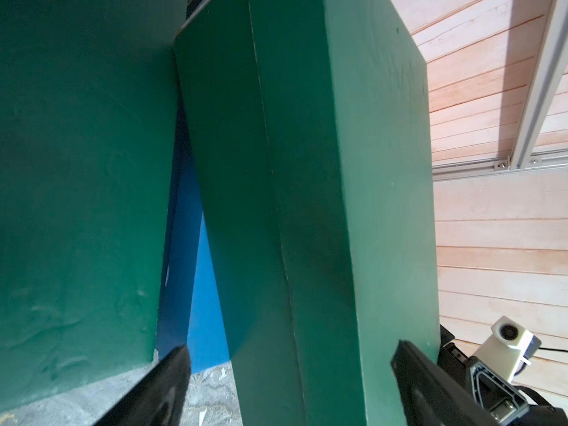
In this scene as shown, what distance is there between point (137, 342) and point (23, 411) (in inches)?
5.64

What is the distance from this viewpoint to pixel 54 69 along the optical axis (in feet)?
0.402

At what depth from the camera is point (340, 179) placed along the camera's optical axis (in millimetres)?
97

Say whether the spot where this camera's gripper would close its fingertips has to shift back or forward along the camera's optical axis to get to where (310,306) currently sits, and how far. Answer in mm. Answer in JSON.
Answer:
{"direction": "forward", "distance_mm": 25}

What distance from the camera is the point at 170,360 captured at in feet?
0.266

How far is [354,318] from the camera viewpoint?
104 millimetres

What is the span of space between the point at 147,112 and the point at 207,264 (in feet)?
0.335

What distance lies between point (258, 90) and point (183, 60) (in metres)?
0.075

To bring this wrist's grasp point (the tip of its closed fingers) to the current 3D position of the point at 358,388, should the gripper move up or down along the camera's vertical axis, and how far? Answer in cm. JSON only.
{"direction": "down", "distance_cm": 2.4}

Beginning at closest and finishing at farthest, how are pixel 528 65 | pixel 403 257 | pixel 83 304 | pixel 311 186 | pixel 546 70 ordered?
pixel 311 186 → pixel 83 304 → pixel 403 257 → pixel 546 70 → pixel 528 65

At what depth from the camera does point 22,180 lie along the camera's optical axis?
0.369 feet

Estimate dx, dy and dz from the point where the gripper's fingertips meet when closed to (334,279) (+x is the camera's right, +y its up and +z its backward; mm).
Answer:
(19, 24, -13)

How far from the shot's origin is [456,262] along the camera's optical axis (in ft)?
2.187

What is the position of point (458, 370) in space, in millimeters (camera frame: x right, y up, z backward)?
(246, -208, -321)

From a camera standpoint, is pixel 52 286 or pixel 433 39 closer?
pixel 52 286

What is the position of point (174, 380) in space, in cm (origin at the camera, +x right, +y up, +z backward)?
(-3.6, -5.1, -7.9)

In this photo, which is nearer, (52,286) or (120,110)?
(52,286)

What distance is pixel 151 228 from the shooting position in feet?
0.505

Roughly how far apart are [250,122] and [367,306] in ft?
0.339

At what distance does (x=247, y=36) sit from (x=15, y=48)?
0.103 metres

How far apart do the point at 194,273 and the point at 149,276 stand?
0.030 meters

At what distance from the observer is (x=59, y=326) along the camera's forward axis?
0.395 ft

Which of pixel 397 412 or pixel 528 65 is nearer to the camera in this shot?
pixel 397 412

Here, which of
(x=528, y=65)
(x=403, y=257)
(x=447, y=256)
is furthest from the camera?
(x=447, y=256)

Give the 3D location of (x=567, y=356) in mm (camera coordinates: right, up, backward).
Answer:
(642, -302, -506)

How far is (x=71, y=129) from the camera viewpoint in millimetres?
126

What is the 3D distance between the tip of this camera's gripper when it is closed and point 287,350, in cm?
4.8
